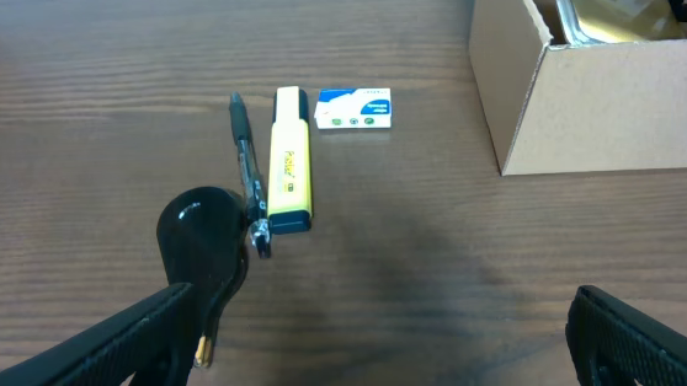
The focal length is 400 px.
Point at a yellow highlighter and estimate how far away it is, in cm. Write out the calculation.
Location: (288, 166)
Edges: (270, 159), (309, 159)
Apparent size = 309 - 270 = 39 px
Real size ≈ 2.5 cm
Depth = focal length × real size / apparent size = 400 × 2.5 / 39 = 25.6 cm
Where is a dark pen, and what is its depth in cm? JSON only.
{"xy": [239, 122], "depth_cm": 28.2}
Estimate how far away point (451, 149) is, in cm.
27.3
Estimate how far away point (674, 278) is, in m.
0.21
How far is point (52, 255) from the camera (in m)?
0.23
